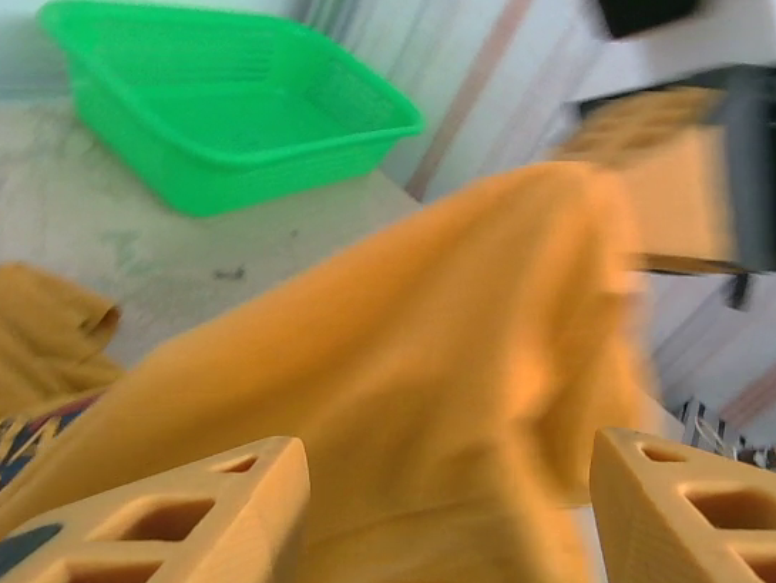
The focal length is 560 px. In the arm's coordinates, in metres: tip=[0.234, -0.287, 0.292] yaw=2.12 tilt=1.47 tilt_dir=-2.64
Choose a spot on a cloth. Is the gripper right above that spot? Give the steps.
Cloth: pixel (417, 328)
Spot straight below the gripper: below the image
Gap right in the image ≈ -0.004 m
Gap up in the image ≈ 0.037 m
Image right, in the arm's axes = (cos(yaw), sin(yaw)) = (cos(2.12), sin(2.12)) = (-0.522, 0.853)
Image up, in the arm's axes = (-sin(yaw), cos(yaw)) = (-0.853, -0.522)
Move = gap right × image right + gap up × image up = -0.004 × (-0.522, 0.853) + 0.037 × (-0.853, -0.522) = (-0.029, -0.023) m
New position = tip + move = (0.234, -0.287) + (-0.029, -0.023) = (0.205, -0.310) m
Length of the move = √((-0.029)² + (-0.023)²) = 0.037 m
Lined up (within 0.02 m)? 0.037 ≥ 0.02, so no
